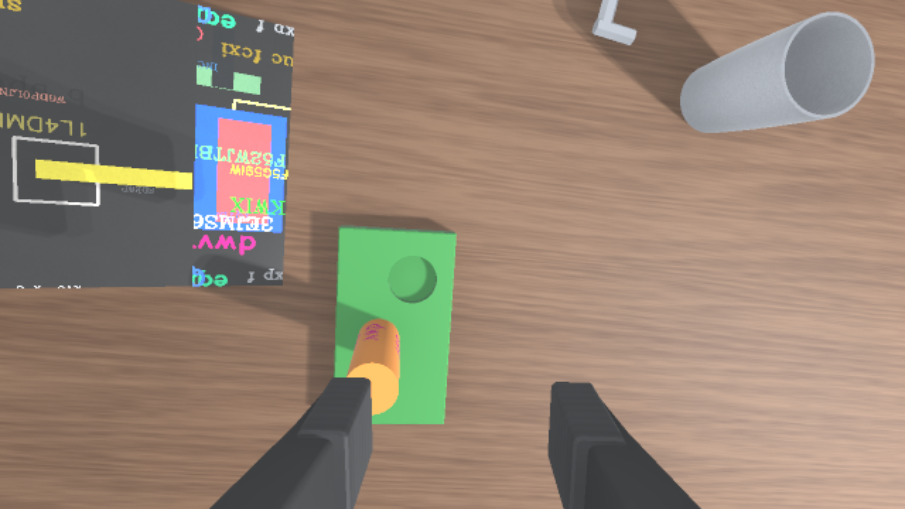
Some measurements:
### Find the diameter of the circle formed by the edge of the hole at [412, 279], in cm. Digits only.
2.0

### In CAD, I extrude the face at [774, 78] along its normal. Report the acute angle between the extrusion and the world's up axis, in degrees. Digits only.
89

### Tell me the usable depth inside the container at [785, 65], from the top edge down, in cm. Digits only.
5.4

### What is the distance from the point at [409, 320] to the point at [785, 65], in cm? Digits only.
17.8

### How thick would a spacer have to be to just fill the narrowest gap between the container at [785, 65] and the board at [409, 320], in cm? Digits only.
11.2

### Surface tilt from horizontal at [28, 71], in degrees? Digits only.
22

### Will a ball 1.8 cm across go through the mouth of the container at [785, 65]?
Yes.

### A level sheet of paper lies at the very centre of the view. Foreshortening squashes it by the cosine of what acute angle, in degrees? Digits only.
10

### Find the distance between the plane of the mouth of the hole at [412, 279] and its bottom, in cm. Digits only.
0.4

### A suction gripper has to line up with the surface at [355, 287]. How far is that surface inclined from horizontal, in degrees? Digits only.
0

